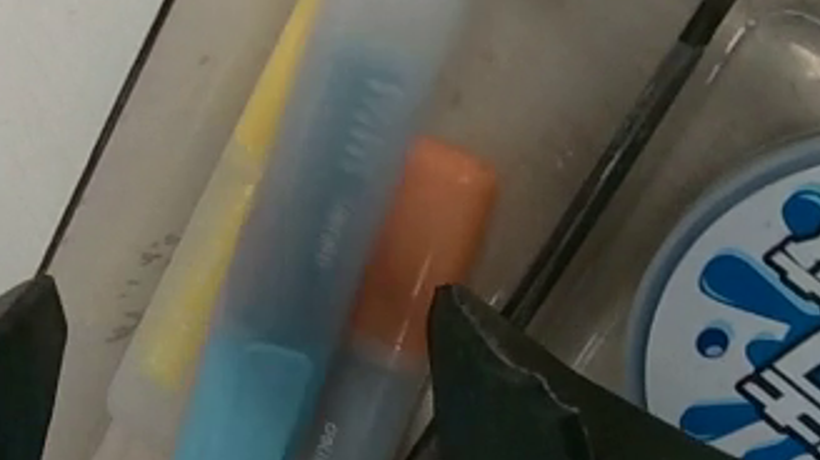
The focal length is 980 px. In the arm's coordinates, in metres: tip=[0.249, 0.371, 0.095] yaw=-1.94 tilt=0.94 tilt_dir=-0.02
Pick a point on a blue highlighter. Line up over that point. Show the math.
Blue highlighter: pixel (331, 98)
Spot straight below the gripper: (333, 284)
Offset right in the image ≈ 0.000 m
Offset up in the image ≈ 0.034 m
Image right, in the arm's axes = (cos(yaw), sin(yaw)) = (cos(-1.94), sin(-1.94)) = (-0.361, -0.933)
Image up, in the arm's axes = (-sin(yaw), cos(yaw)) = (0.933, -0.361)
Move = offset right × image right + offset up × image up = 0.000 × (-0.361, -0.933) + 0.034 × (0.933, -0.361) = (0.032, -0.012) m
Target = tip + move = (0.249, 0.371) + (0.032, -0.012) = (0.281, 0.359) m
Length of the move = √(0.032² + (-0.012)²) = 0.034 m
Lined up to begin with (within 0.02 m)? 0.034 ≥ 0.02, so no
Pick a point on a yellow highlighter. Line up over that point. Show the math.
Yellow highlighter: pixel (148, 386)
Spot straight below the gripper: (333, 284)
Offset right in the image ≈ -0.059 m
Offset up in the image ≈ -0.031 m
Image right, in the arm's axes = (cos(yaw), sin(yaw)) = (cos(-1.94), sin(-1.94)) = (-0.361, -0.933)
Image up, in the arm's axes = (-sin(yaw), cos(yaw)) = (0.933, -0.361)
Move = offset right × image right + offset up × image up = -0.059 × (-0.361, -0.933) + (-0.031) × (0.933, -0.361) = (-0.008, 0.066) m
Target = tip + move = (0.249, 0.371) + (-0.008, 0.066) = (0.241, 0.437) m
Length of the move = √((-0.008)² + 0.066²) = 0.066 m
Lined up to begin with (within 0.02 m)? 0.066 ≥ 0.02, so no
